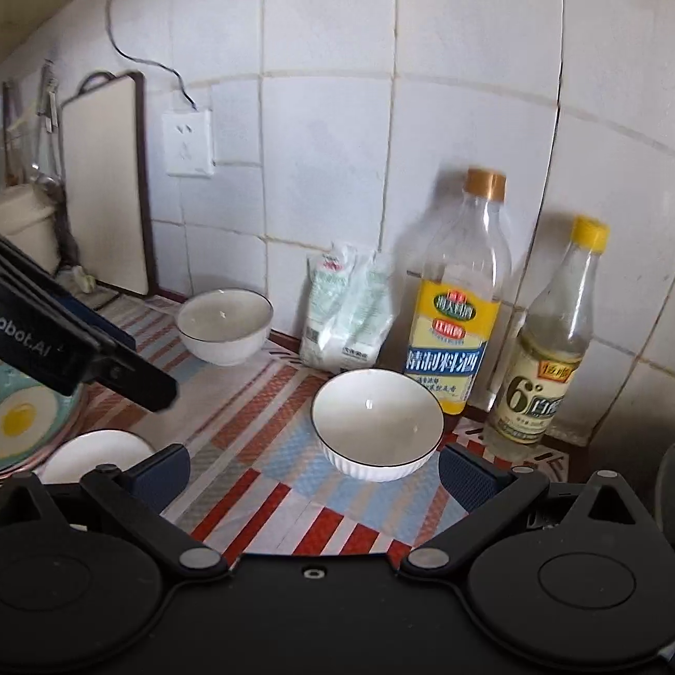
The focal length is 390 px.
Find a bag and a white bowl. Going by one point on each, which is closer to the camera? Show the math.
Bag: at (348, 314), depth ≈ 41.6 cm
White bowl: at (377, 423), depth ≈ 36.8 cm
Compare the depths: 36.8 < 41.6
Closer to the camera: white bowl
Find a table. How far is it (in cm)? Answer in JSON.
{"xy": [268, 514], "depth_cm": 31.3}
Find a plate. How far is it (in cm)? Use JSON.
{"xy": [8, 418], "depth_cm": 34.8}
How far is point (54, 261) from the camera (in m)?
0.666
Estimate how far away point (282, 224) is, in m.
0.437
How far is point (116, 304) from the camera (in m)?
0.585
